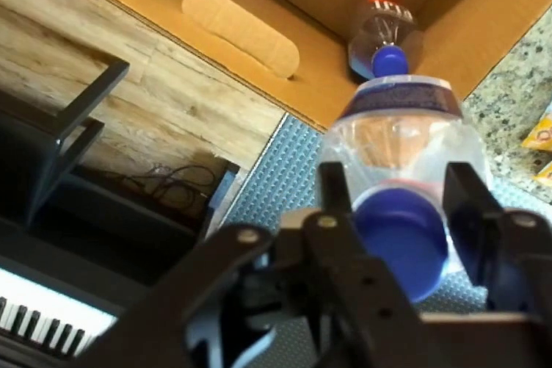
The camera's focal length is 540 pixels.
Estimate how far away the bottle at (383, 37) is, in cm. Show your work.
Real span ≈ 6.5 cm
Edges: (351, 37), (421, 37)
Span in the image = 421 - 351 = 70 px
Depth = focal length · real span / span in the image = 540 · 6.5 / 70 = 50.1 cm
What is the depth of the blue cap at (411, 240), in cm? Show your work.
Real span ≈ 3.0 cm
Edges: (371, 195), (441, 275)
Span in the image = √((441 - 371)² + (275 - 195)²) = 106 px
Depth = focal length · real span / span in the image = 540 · 3.0 / 106 = 15.3 cm
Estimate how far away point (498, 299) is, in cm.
12.8
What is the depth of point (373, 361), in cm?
7.6
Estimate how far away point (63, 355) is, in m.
1.150
